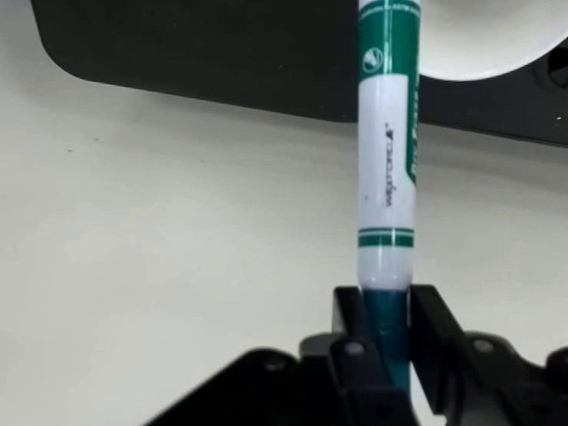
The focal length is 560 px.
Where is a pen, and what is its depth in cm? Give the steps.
Position in the image: (387, 279)
Endpoints: (359, 185), (415, 187)
Apparent span = √((415 - 359)² + (187 - 185)²) = 56 px
Real span ≈ 1.7 cm
Distance from the camera = focal length · real span / apparent span = 560 · 1.7 / 56 = 17.0 cm
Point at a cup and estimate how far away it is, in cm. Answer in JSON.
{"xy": [493, 24], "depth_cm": 24.8}
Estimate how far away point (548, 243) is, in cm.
46.8
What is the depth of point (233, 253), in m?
0.46
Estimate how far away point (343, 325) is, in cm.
14.6
